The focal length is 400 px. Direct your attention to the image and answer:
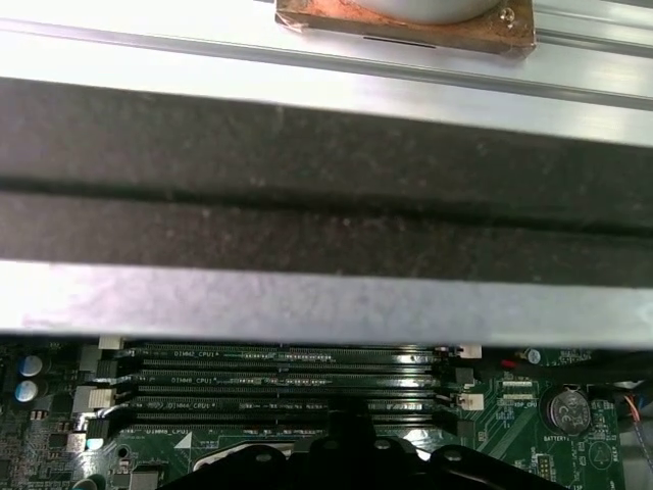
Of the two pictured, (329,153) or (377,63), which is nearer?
(329,153)

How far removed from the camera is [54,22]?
209mm

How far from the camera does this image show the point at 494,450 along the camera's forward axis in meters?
0.179

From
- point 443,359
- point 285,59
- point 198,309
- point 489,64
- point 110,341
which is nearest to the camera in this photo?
point 198,309

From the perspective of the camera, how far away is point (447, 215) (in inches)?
1.30

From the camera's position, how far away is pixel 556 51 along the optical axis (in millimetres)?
258

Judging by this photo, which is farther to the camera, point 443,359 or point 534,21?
point 534,21

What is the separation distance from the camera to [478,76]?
24.5cm

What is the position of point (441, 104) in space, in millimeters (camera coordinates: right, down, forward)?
(68, -86, 238)

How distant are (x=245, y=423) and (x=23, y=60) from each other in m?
0.210

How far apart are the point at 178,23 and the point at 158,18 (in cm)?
1.1

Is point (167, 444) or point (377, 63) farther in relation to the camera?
point (377, 63)

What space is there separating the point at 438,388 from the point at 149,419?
120 mm

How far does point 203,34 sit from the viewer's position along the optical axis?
0.220 metres

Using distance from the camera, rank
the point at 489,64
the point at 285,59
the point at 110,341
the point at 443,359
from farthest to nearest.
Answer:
the point at 489,64 → the point at 285,59 → the point at 443,359 → the point at 110,341

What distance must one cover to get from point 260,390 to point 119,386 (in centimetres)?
5.5

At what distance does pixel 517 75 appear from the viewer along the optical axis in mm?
249

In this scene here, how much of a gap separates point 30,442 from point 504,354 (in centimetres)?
19.0

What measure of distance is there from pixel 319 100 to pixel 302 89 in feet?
0.038

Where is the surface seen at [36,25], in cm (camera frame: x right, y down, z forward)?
(-15.1, -11.7, 20.7)

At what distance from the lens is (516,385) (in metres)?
0.187

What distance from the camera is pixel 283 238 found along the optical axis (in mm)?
31

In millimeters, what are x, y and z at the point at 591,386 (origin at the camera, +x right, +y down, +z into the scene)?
(126, 65, 190)
